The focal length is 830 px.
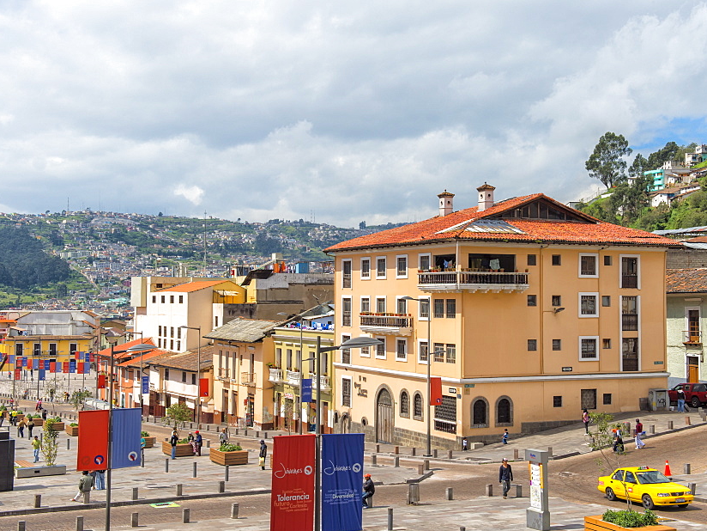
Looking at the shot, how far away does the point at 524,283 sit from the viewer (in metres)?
57.1

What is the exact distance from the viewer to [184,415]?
2998 inches

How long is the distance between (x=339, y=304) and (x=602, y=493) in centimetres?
3798

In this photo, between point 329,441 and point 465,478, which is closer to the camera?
point 329,441

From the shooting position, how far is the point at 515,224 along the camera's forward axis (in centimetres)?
6033

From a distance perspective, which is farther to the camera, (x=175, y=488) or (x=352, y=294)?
(x=352, y=294)

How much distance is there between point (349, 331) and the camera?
233 ft

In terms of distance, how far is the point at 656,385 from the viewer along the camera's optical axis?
6107 centimetres

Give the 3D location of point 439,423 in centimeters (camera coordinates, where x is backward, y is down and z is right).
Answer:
(-5740, 1088, 596)

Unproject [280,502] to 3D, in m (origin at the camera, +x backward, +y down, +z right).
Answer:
(-21.62, 6.14, -1.88)

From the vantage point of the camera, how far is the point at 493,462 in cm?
4919

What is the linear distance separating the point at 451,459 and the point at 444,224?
2049 centimetres

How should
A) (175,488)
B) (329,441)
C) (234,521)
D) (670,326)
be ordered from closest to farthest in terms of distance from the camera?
(329,441) < (234,521) < (175,488) < (670,326)

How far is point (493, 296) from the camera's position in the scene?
57.2m

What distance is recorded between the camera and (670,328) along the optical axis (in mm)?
70298

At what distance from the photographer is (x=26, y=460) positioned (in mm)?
52359

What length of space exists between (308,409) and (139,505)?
3621cm

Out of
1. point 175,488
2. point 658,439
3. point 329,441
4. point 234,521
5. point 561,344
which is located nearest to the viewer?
point 329,441

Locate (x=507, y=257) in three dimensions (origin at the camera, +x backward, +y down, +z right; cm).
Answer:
(-5800, -57, 1076)

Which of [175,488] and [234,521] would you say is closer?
[234,521]

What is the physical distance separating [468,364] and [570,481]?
52.7 feet

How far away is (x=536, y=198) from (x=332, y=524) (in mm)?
43799

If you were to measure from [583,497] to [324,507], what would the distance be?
1848 cm
